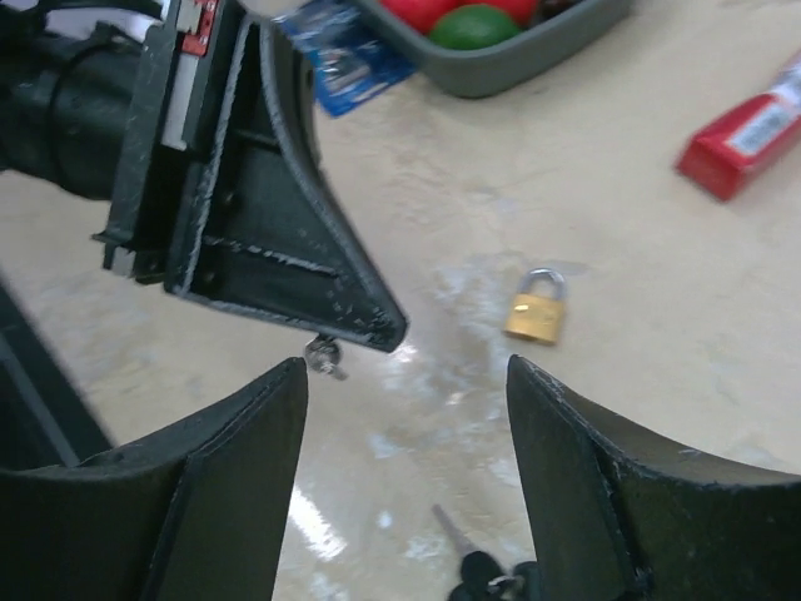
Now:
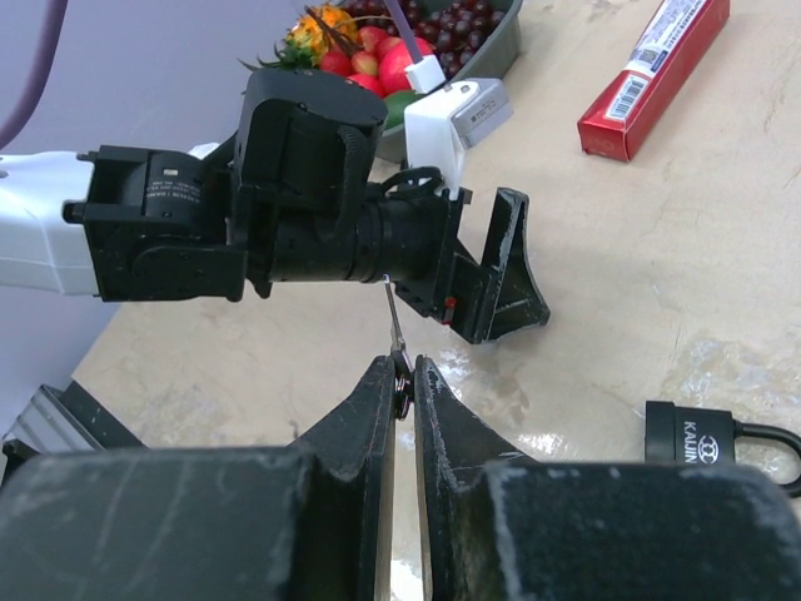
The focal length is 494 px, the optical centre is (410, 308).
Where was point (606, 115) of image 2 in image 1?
[727, 142]
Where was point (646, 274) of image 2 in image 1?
[709, 346]
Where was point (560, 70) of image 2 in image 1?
[672, 54]
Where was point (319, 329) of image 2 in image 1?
hidden
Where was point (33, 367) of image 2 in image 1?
out of view
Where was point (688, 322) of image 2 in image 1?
[742, 420]
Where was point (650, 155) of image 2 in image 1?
[751, 204]
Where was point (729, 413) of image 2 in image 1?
hidden
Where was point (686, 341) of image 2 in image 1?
[733, 440]
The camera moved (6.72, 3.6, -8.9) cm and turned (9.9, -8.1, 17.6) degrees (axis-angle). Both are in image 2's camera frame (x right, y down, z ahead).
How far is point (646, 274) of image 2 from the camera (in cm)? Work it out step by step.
Same point in image 1: (709, 346)
Lens distortion: small
With the camera's turn undone = (709, 346) rotated by (-9.9, 8.1, -17.6) degrees = (829, 325)
Parallax in x = 829 - 646 = 183 px
Pixels from centre = 829 - 410 = 419 px
Depth = (focal length * move right - pixels from centre * move ahead) / parallax = (494 * 6.72 - 419 * (-8.9)) / 183 = (3319.68 - (-3729.1)) / 183 = 7048.78 / 183 = 38.5 cm
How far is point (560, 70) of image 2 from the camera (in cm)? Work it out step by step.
Same point in image 1: (672, 54)
Lens distortion: small
With the camera's turn undone = (672, 54) rotated by (-9.9, 8.1, -17.6) degrees = (662, 64)
Parallax in x = 662 - 560 = 102 px
Pixels from centre = 662 - 410 = 252 px
Depth = (focal length * move right - pixels from centre * move ahead) / parallax = (494 * 6.72 - 252 * (-8.9)) / 102 = (3319.68 - (-2242.8)) / 102 = 5562.48 / 102 = 54.5 cm
